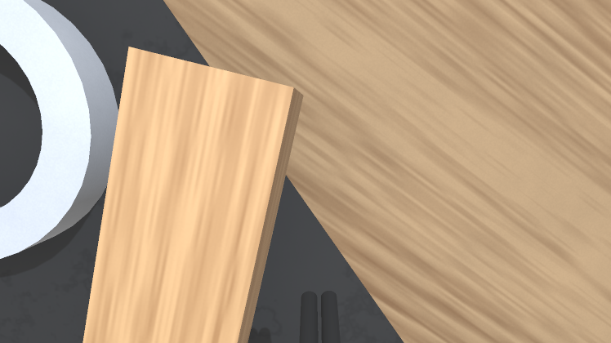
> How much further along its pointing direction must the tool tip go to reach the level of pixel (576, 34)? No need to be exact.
9 cm
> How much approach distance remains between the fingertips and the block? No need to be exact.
2 cm
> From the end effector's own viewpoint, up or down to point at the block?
Up
